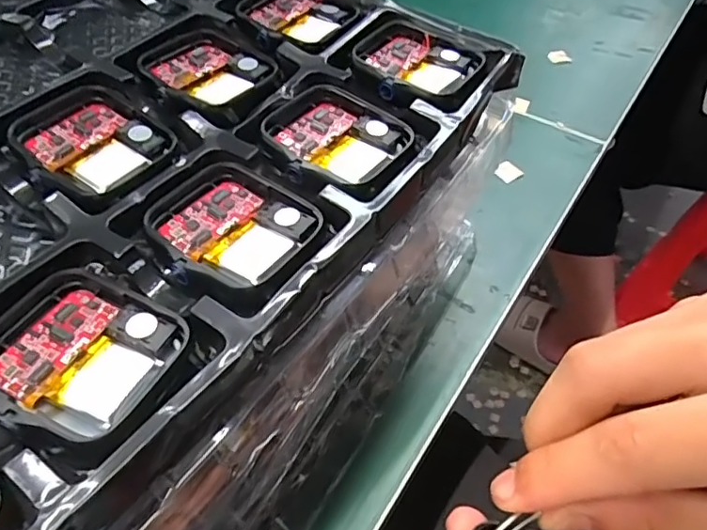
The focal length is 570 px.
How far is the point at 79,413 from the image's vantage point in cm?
12.5

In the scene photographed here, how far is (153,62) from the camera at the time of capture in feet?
0.671

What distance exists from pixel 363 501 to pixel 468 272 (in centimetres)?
13.1

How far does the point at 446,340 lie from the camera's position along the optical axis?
0.280 m

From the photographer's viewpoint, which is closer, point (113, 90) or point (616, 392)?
point (616, 392)

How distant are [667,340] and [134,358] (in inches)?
5.70

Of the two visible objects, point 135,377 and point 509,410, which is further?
point 509,410

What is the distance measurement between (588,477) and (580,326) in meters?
0.994

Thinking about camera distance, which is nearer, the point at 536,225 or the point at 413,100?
the point at 413,100

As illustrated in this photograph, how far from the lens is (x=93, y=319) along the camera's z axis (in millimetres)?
140

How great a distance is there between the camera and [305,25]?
0.229 metres

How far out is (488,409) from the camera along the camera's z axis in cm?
103.0

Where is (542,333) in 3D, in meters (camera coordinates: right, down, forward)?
(0.360, 0.130, 1.089)

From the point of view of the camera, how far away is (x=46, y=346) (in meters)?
0.134

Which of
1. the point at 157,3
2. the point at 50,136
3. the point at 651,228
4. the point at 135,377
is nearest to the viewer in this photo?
the point at 135,377

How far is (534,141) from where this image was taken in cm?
37.1

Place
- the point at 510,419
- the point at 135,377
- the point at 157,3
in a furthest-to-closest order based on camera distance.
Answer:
the point at 510,419 → the point at 157,3 → the point at 135,377

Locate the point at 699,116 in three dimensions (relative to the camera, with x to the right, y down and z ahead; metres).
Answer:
(0.474, -0.204, 0.789)

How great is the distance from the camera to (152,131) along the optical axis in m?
0.181

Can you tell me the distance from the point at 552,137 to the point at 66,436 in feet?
1.132

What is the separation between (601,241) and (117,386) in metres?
1.011

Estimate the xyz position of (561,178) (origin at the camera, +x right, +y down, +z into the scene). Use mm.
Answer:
(129, -54, 357)

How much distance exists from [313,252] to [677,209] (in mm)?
1416
